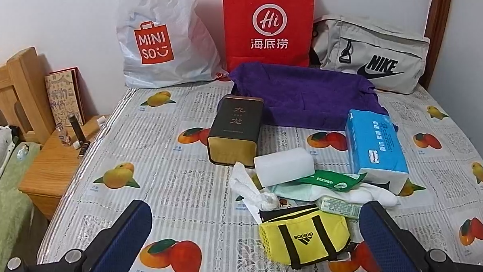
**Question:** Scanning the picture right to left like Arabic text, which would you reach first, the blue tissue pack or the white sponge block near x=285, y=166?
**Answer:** the blue tissue pack

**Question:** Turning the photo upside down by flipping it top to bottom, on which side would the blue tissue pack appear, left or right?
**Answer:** right

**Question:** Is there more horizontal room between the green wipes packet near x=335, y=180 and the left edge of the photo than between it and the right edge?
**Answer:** yes

